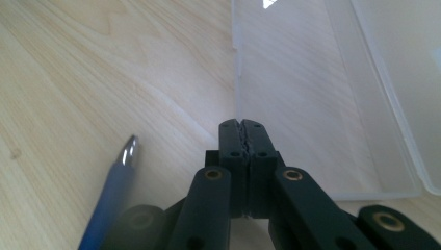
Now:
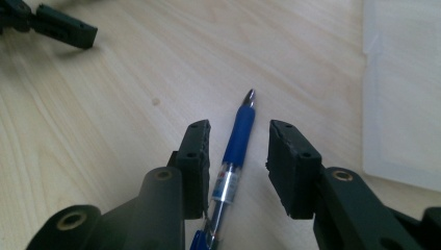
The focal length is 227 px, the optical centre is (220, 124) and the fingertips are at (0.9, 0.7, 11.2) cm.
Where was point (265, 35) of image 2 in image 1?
[167, 52]
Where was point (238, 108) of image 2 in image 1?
[110, 166]
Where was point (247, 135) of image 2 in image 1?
[115, 205]
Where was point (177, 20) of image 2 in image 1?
[63, 32]
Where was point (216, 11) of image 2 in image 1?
[113, 19]
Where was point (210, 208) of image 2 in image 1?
out of view
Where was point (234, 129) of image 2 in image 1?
[100, 200]
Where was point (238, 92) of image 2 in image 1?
[123, 135]
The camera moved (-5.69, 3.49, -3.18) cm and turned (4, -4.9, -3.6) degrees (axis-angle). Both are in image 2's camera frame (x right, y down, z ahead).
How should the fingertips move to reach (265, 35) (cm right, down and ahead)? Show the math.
Same point in image 1: (167, 52)
Lens distortion: small
Corrected for the turn = (167, 52) rotated by (-4, 4.9, 3.6) degrees = (192, 68)
Shift in x = 192 - 265 = -73 px
Pixels from centre = 192 - 220 = -28 px
Depth = (focal length * move right - pixels from centre * move ahead) / shift = (227 * (-5.69) - (-28) * (-3.18)) / (-73) = (-1291.63 - 89.04) / (-73) = -1380.67 / (-73) = 18.9 cm
Right of the camera = (x - centre x) * depth / focal length = (265 - 220) * 18.9 / 227 = 3.7 cm
Down from the camera = (y - centre y) * depth / focal length = (35 - 124) * 18.9 / 227 = -7.4 cm
From the fingertips = (right, down, depth) - fingertips = (3.7, -7.4, 18.9) - (0.9, 0.7, 11.2) = (2.8, -8.1, 7.7) cm
Is that point where the fingertips would close? no
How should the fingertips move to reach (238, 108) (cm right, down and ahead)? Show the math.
Same point in image 1: (110, 166)
Lens distortion: small
Corrected for the turn = (110, 166) rotated by (-4, 4.9, 3.6) degrees = (129, 174)
Shift in x = 129 - 238 = -109 px
Pixels from centre = 129 - 220 = -91 px
Depth = (focal length * move right - pixels from centre * move ahead) / shift = (227 * (-5.69) - (-91) * (-3.18)) / (-109) = (-1291.63 - 289.38) / (-109) = -1581.01 / (-109) = 14.5 cm
Right of the camera = (x - centre x) * depth / focal length = (238 - 220) * 14.5 / 227 = 1.1 cm
Down from the camera = (y - centre y) * depth / focal length = (108 - 124) * 14.5 / 227 = -1.0 cm
From the fingertips = (right, down, depth) - fingertips = (1.1, -1.0, 14.5) - (0.9, 0.7, 11.2) = (0.2, -1.7, 3.3) cm
Is that point where the fingertips would close? no
